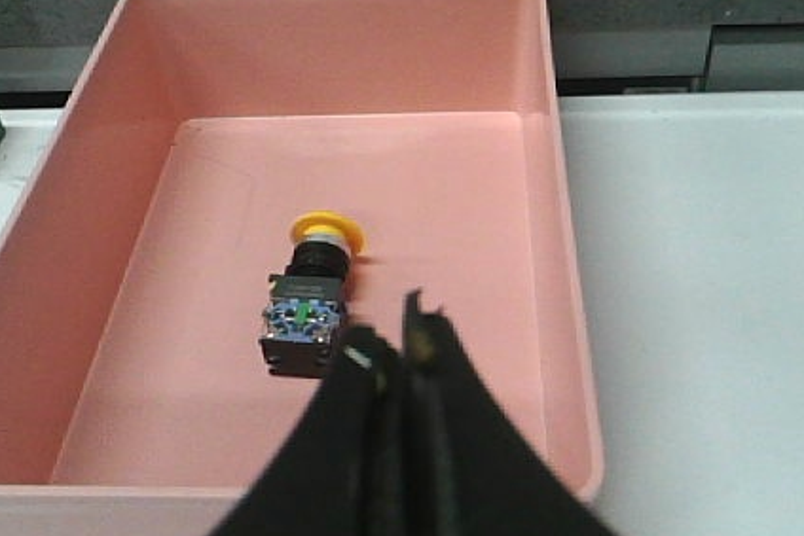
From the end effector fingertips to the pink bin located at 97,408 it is 0.370 m.
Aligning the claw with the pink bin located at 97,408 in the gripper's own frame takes 0.140 m to the left and 0.206 m down.
